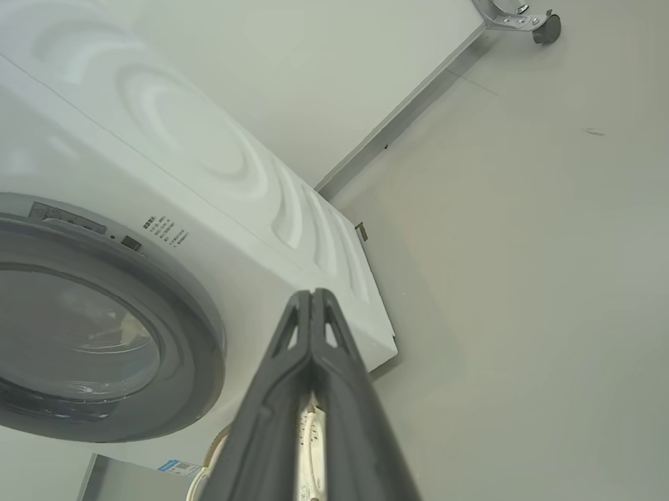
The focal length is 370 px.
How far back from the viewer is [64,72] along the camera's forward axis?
1.271 feet

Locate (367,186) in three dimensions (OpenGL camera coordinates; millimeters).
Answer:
(94, 183, -1059)

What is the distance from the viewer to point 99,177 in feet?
1.20

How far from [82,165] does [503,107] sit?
0.81 metres

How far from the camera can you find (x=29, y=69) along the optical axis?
0.34 meters

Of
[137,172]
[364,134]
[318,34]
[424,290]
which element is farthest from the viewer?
[364,134]

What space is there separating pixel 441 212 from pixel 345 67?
462mm

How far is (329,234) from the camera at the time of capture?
0.72 m

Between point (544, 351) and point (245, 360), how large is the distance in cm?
42.1

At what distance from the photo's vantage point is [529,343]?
50.6 centimetres

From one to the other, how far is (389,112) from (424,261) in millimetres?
500

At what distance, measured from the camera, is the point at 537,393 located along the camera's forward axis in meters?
0.47

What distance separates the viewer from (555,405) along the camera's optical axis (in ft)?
1.46

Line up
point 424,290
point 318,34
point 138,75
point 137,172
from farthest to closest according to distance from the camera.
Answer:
point 318,34 > point 424,290 > point 138,75 > point 137,172

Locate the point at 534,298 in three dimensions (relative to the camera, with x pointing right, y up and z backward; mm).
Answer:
(285, -69, -537)

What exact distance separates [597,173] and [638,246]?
15.0cm

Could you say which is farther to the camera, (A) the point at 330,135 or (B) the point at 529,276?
(A) the point at 330,135

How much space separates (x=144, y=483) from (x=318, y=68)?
51.24 inches

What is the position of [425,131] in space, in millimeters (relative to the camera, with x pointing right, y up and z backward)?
(244, 320, -1004)

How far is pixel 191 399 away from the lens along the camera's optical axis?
0.54 m

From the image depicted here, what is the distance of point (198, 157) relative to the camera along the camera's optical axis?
50.7 centimetres

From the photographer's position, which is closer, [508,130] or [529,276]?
[529,276]

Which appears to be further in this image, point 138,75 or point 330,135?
point 330,135
